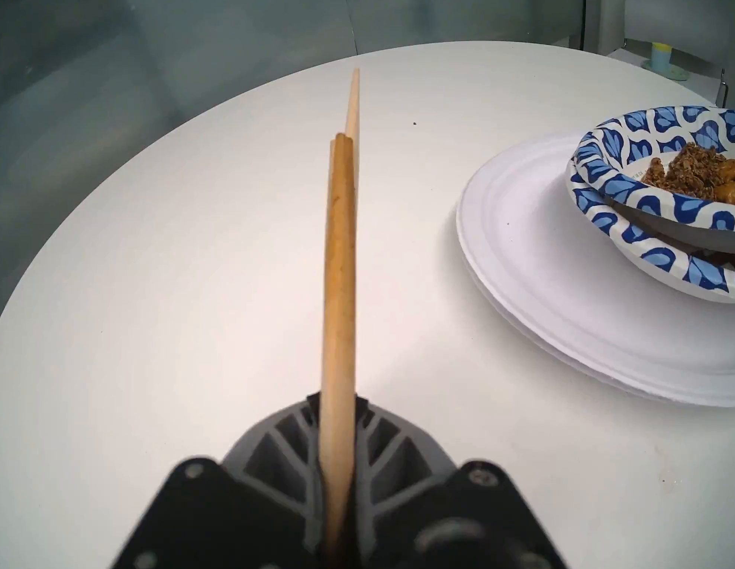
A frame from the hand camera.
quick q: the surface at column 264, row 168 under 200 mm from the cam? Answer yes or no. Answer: No.
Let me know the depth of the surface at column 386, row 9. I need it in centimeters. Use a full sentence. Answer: The distance from the camera to the surface at column 386, row 9 is 84.6 cm.
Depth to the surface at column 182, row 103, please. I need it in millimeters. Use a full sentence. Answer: The surface at column 182, row 103 lies at roughly 674 mm from the camera.
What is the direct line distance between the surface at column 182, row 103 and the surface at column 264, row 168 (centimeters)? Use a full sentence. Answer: From the surface at column 182, row 103 to the surface at column 264, row 168 it is 42.4 cm.
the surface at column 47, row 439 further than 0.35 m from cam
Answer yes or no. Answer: No.
